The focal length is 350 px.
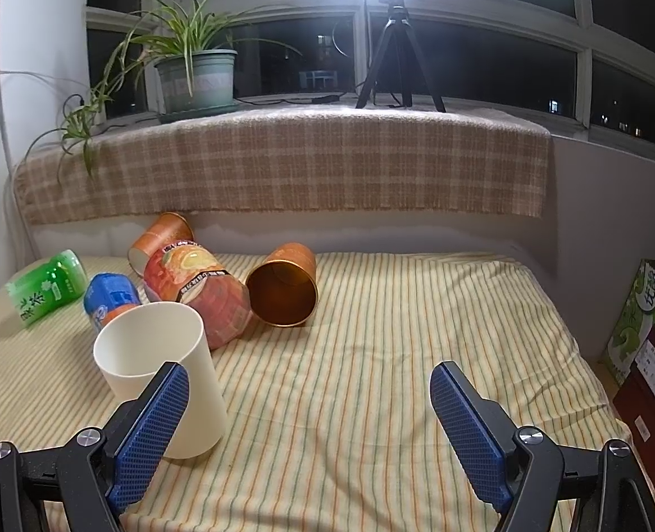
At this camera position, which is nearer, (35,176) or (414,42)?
(414,42)

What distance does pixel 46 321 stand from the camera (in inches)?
13.16

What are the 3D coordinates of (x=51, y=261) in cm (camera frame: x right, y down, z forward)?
(-36.8, -0.7, 35.4)

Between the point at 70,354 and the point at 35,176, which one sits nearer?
the point at 70,354

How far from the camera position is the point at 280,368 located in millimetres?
290

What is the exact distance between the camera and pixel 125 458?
0.200ft

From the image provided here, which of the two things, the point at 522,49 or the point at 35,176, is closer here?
the point at 35,176

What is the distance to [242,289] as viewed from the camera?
0.310 m

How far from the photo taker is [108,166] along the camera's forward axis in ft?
1.463

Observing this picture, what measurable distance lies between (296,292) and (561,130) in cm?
126.1

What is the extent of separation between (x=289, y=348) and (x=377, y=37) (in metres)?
1.067

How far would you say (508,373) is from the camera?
263 mm

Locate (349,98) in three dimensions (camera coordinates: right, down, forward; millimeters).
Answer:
(80, -567, 1074)

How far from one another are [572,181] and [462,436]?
50.0 cm

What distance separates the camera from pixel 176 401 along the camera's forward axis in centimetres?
9.7

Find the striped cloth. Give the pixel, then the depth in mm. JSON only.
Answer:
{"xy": [401, 404], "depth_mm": 252}

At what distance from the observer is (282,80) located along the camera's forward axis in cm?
107.6

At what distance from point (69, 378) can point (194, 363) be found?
0.203 metres

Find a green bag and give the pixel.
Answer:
(651, 314)
